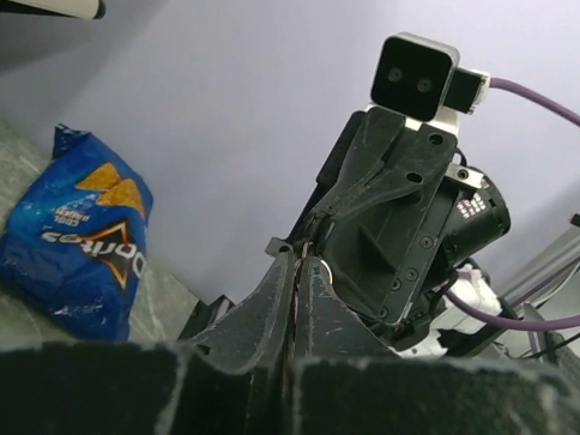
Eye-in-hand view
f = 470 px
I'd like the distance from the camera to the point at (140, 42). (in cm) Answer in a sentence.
The depth of the point at (140, 42) is 65.9 cm.
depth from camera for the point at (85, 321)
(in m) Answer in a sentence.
The z-distance from the camera to the point at (85, 321) is 0.498 m.
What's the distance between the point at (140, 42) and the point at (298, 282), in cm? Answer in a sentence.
The point at (298, 282) lies at a distance from the point at (140, 42) of about 63.4 cm.
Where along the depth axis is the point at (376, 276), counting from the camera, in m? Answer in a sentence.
The distance between the lens and the point at (376, 276) is 0.215 m.
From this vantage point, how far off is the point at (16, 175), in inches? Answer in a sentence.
The distance from the camera to the point at (16, 175) is 23.8 in.
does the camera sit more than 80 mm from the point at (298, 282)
Yes
